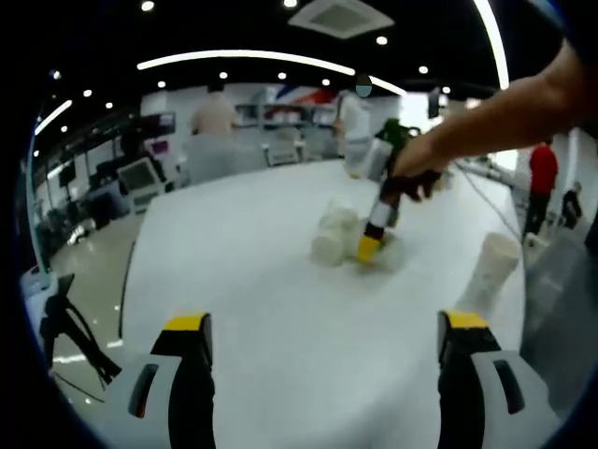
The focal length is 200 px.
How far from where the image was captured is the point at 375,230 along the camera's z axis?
0.287m

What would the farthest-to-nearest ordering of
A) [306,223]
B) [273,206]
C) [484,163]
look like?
[484,163] → [273,206] → [306,223]

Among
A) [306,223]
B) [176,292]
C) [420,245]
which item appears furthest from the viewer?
[306,223]

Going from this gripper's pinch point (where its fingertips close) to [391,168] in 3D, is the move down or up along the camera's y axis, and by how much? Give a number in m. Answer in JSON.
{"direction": "up", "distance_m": 0.138}

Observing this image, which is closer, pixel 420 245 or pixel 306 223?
pixel 420 245

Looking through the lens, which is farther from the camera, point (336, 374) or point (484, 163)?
point (484, 163)

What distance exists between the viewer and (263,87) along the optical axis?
4.204 meters

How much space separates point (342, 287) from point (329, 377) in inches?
5.58

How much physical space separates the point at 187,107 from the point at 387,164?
203.66 inches

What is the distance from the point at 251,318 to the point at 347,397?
0.153m

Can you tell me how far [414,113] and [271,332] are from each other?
6.188m

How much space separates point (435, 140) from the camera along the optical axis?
0.208m

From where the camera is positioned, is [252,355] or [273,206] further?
[273,206]

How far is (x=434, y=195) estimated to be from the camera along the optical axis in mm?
719

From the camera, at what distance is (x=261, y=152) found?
1.063m

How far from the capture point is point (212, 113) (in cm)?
163.3

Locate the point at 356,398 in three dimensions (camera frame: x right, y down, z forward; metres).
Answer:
(0.036, 0.165, 0.142)

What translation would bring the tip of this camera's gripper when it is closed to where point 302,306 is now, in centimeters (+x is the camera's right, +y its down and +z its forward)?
(-2.1, 5.2, 13.1)

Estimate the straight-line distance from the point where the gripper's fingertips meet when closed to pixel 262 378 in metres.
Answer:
0.124

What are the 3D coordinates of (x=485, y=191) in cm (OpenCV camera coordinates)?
(104.9, -24.7, 92.2)

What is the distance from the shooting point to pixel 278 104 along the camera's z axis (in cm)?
464.1

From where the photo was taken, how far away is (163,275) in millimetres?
281

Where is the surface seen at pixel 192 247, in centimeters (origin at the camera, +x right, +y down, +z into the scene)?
(-27.9, 3.7, 36.9)

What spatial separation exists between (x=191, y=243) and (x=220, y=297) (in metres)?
0.203

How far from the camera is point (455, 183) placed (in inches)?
38.92

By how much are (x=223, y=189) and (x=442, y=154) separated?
78.3 centimetres

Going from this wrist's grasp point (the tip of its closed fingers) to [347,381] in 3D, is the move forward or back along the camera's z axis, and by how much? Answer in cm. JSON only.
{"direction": "forward", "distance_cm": 3.6}
